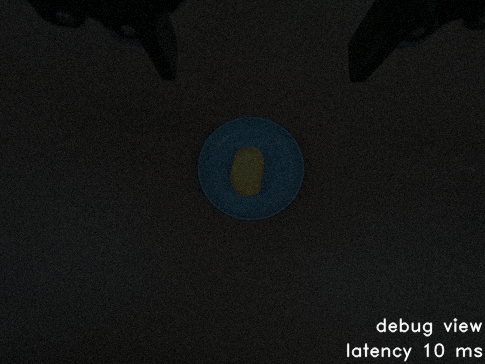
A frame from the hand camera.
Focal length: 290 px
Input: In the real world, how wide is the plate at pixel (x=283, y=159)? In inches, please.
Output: 7.9
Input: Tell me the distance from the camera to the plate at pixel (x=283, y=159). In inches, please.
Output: 22.2
